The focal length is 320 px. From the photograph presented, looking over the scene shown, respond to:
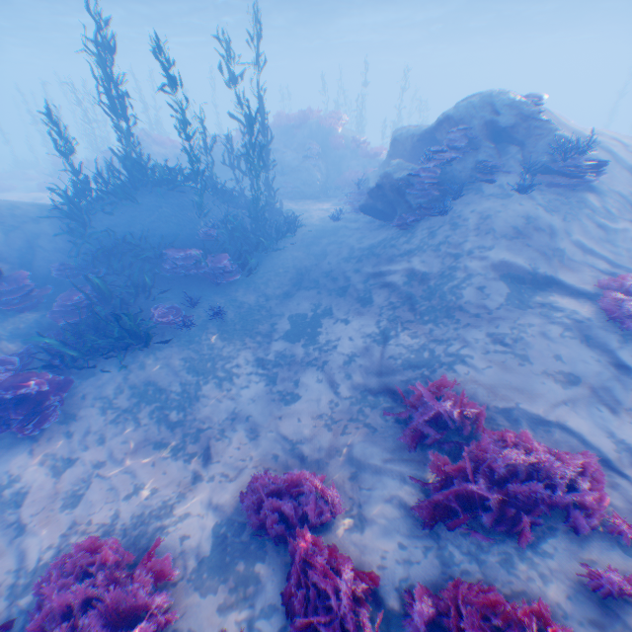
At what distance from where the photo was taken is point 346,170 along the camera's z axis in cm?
1938

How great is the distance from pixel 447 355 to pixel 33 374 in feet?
29.7

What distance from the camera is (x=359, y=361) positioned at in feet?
24.5

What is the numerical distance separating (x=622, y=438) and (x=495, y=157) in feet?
27.4

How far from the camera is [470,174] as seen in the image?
9914mm

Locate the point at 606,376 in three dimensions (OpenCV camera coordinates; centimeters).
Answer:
(529, 110, 575)

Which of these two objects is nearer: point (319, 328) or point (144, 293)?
point (319, 328)

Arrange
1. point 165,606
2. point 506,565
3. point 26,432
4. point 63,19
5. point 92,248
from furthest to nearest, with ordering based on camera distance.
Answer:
point 63,19, point 92,248, point 26,432, point 165,606, point 506,565

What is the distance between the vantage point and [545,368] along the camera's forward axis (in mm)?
6043

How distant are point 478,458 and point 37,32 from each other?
56364mm

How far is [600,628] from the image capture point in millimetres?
3076

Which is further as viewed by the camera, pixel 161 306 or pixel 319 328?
pixel 161 306

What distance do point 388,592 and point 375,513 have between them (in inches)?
39.7

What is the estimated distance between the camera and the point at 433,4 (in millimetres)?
29641

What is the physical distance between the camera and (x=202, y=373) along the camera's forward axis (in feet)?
26.7

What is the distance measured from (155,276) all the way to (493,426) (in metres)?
10.0

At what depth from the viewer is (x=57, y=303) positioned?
9000 millimetres

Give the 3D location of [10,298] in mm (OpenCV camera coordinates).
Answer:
(-8478, -479, 8766)

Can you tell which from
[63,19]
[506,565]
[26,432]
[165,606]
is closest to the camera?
[506,565]

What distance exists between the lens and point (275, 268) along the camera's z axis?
11.0 metres

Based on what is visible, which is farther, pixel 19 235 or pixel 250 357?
pixel 19 235

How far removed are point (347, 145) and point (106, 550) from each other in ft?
71.0

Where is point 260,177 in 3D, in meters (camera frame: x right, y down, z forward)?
(-2.06, -5.11, 11.64)
